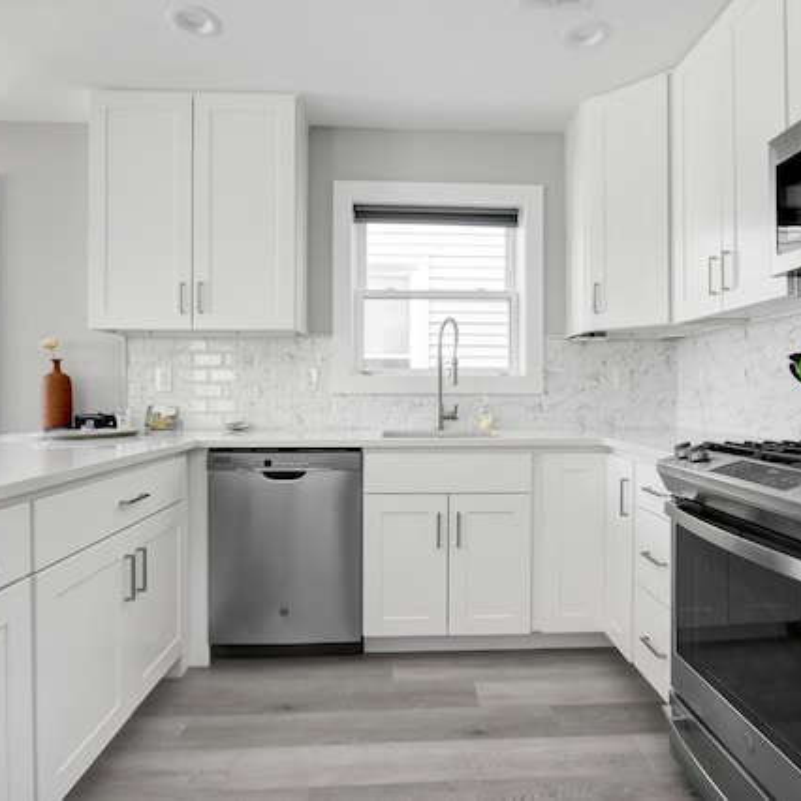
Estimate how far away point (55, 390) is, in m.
2.877
